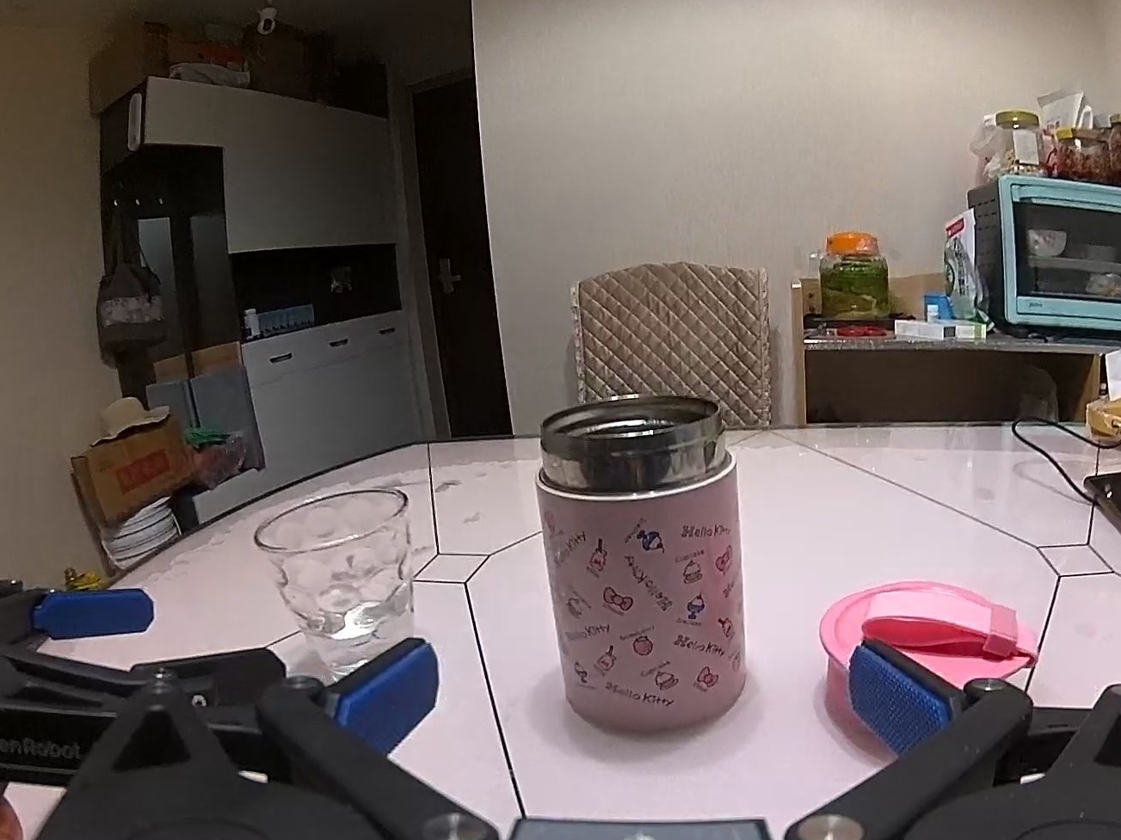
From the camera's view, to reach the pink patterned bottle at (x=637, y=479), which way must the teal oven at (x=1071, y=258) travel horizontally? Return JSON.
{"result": "left"}
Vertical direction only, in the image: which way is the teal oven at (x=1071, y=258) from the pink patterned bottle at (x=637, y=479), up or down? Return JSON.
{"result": "up"}
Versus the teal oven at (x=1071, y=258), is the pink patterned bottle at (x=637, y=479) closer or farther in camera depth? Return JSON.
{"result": "closer"}
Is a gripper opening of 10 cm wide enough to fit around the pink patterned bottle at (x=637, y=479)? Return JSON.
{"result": true}
